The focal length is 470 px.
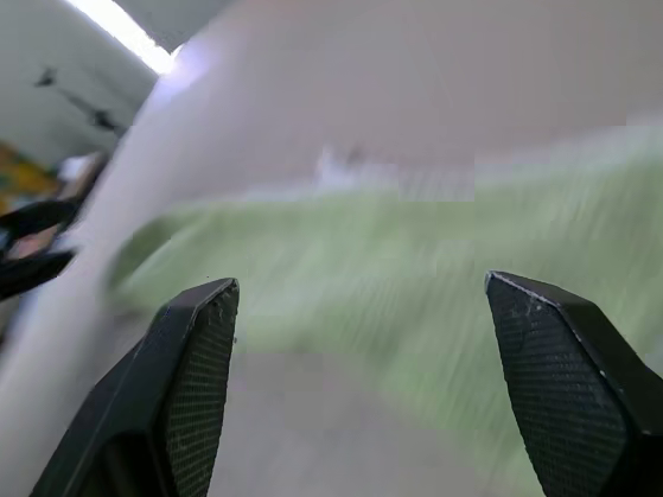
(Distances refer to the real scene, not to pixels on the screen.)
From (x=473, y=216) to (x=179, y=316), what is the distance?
5.49 inches

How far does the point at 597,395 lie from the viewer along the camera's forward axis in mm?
63

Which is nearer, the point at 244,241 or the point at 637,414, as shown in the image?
the point at 637,414

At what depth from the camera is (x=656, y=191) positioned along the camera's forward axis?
0.139 m

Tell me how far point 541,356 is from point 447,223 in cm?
11.9

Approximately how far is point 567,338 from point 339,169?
21.7 centimetres

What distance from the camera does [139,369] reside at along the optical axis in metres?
0.064

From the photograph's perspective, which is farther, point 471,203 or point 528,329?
point 471,203

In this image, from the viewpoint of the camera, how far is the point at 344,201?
0.255 metres

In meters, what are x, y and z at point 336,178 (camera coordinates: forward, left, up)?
(0.274, -0.003, 0.041)

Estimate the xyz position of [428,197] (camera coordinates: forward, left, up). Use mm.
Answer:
(211, -43, 23)

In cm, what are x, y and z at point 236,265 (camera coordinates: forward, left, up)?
(30.3, 6.2, -1.1)

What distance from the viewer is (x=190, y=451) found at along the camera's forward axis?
0.217ft

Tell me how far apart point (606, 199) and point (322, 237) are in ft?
0.455

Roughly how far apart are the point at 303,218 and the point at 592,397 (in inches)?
8.74

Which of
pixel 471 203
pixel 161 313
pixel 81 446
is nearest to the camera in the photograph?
pixel 81 446

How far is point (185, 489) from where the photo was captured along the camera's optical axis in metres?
0.064

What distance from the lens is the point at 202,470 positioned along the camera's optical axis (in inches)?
2.83

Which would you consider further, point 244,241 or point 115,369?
point 244,241

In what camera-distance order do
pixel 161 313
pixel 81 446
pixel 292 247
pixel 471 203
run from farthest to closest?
1. pixel 292 247
2. pixel 471 203
3. pixel 161 313
4. pixel 81 446

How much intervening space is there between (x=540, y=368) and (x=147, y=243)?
1.279 feet

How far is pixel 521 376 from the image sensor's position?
85 millimetres

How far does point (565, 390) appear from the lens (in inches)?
2.77
